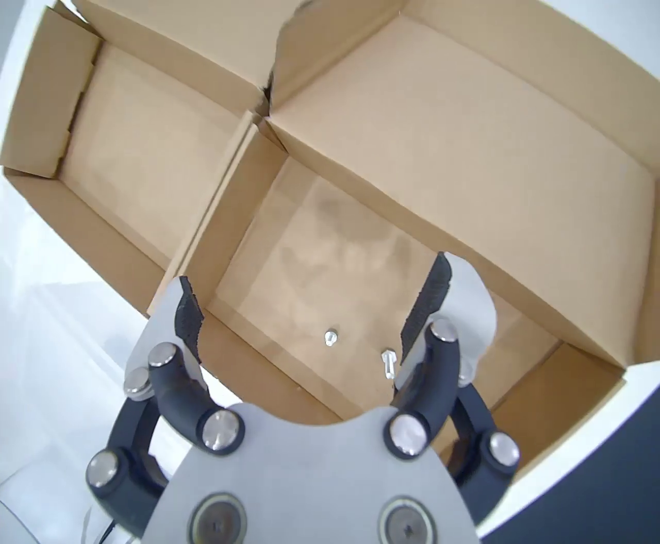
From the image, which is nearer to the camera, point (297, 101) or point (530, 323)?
point (297, 101)

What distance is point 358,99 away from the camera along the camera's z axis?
0.572ft

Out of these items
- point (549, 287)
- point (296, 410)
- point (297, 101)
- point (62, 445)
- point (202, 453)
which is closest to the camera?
point (202, 453)

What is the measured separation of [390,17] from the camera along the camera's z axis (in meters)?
0.203

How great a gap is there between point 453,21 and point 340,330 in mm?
314

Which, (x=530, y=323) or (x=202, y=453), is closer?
(x=202, y=453)

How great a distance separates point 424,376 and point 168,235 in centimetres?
30.5

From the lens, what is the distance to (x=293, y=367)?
0.273 metres

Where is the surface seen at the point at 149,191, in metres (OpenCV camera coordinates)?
(-0.195, -0.084, 0.284)

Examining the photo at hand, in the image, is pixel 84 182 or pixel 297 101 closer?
pixel 297 101

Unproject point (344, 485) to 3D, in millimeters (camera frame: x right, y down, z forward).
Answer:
(5, 46, 49)

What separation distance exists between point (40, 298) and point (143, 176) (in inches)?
11.93

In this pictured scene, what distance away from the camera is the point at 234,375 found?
0.783 feet

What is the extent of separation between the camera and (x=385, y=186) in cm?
16.1

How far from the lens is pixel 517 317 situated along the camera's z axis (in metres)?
0.209

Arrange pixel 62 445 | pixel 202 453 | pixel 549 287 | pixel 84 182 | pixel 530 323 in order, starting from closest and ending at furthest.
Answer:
pixel 202 453
pixel 549 287
pixel 530 323
pixel 84 182
pixel 62 445

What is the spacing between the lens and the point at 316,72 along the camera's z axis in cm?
17.9

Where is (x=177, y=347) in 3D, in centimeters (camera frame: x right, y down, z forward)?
(-4.6, 2.7, 8.0)

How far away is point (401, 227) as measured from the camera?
0.217 meters

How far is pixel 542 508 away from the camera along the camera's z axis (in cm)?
22.2

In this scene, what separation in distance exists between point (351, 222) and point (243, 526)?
0.215m

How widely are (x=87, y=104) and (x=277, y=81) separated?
0.979 ft

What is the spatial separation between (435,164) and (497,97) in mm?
99
